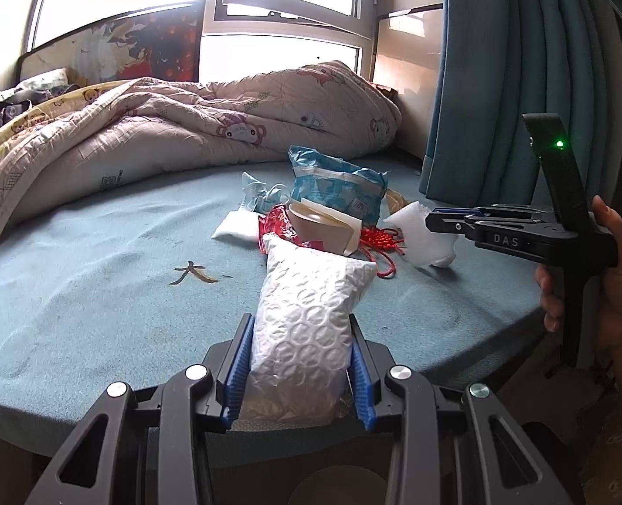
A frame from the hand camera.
the depth at the spot at pixel (459, 86)? Tell me briefly. -> Along the camera's viewing axis, the spot at pixel (459, 86) is 13.5 inches out.
What's the z-distance of the spot at pixel (375, 146) from the camera? Tell me briefly. -> In this image, the depth of the spot at pixel (375, 146) is roughly 26.2 inches.
How far is the spot at pixel (493, 114) from where the picture was taken? Tell me briefly. -> Looking through the camera, the spot at pixel (493, 114) is about 13.8 inches away.
